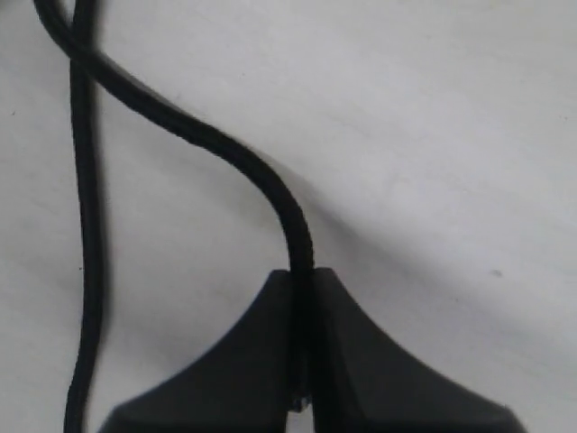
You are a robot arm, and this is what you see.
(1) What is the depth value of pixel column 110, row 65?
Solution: 16 centimetres
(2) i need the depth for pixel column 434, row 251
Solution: 17 centimetres
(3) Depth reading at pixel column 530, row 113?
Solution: 16 centimetres
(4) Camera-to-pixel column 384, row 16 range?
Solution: 16 centimetres
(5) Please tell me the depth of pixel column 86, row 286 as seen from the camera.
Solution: 17 centimetres
